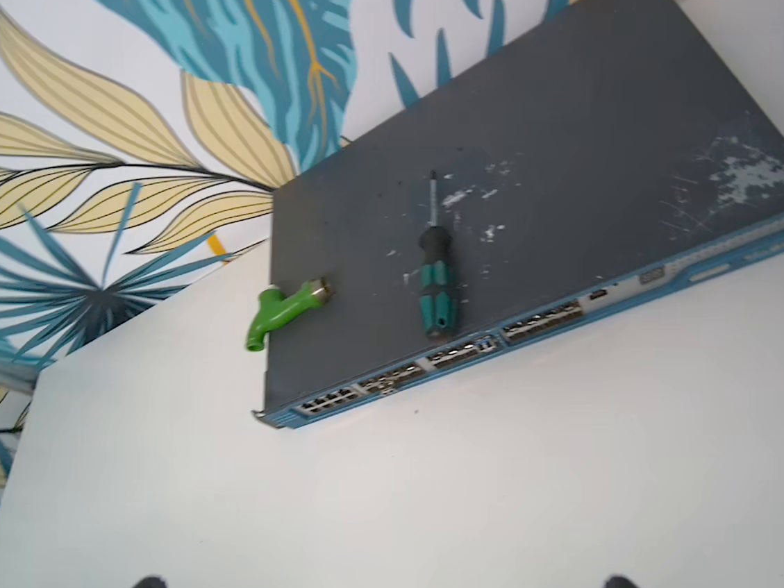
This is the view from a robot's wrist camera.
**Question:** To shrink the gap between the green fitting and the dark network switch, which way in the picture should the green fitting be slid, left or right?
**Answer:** right

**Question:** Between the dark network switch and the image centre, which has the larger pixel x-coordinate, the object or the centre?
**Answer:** the object

